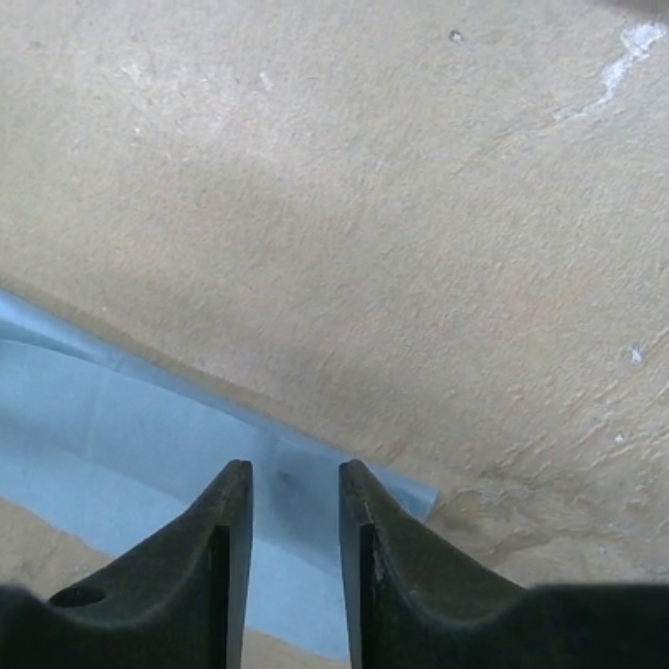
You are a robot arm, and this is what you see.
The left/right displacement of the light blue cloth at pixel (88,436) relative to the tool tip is 5.7 centimeters to the left.
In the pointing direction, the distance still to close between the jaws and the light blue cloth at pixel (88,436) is 2.4 centimeters.
